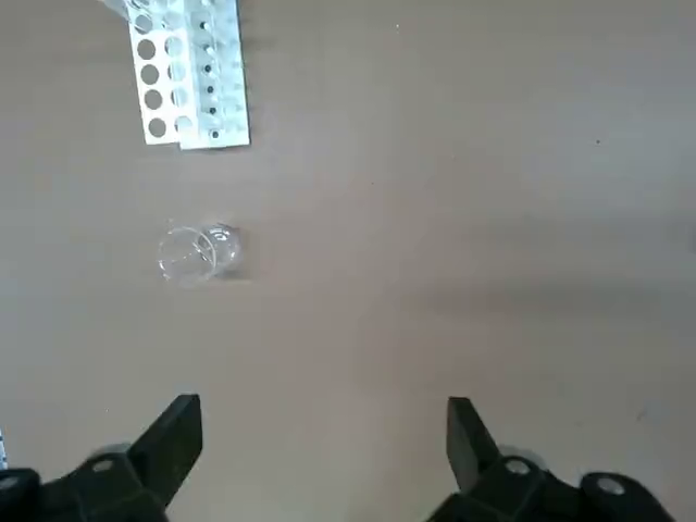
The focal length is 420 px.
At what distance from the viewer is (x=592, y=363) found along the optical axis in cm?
60.0

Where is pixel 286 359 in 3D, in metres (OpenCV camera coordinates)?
(-0.097, 0.142, 0.648)

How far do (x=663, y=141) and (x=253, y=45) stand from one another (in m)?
0.554

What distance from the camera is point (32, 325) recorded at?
2.250ft

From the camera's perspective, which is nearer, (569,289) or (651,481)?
(569,289)

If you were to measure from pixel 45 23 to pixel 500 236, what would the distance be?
70.9cm

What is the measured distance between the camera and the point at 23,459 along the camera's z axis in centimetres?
73.7

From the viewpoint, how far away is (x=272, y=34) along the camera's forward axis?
565 mm

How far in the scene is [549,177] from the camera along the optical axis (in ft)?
1.840

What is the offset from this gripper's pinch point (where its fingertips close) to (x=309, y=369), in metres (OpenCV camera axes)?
(-0.054, 0.106, 0.491)

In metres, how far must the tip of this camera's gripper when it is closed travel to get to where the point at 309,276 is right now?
0.468

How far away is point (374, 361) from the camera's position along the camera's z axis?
2.078 feet

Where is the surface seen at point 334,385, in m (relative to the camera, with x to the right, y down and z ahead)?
(-0.024, 0.182, 0.647)

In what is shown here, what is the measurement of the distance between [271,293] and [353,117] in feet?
0.909

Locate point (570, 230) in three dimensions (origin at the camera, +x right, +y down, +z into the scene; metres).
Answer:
(0.300, -0.050, 0.570)

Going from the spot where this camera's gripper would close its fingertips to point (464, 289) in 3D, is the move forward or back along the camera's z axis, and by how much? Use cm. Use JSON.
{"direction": "forward", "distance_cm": 44.4}

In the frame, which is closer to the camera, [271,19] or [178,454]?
[178,454]

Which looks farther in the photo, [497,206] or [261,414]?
[261,414]

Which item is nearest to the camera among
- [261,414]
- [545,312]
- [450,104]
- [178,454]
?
[178,454]

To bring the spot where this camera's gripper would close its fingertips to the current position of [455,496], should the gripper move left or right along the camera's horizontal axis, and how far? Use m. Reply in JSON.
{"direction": "right", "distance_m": 0.029}

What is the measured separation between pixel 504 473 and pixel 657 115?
24.27 inches

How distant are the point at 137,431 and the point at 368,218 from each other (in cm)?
52.3

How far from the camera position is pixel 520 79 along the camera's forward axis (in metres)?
0.543

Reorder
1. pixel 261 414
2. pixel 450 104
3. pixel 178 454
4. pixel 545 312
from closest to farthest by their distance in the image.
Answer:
pixel 178 454 < pixel 450 104 < pixel 545 312 < pixel 261 414

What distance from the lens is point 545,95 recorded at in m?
0.543

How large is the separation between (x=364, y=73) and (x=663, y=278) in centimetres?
49.2

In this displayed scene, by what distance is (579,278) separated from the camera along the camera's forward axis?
581mm
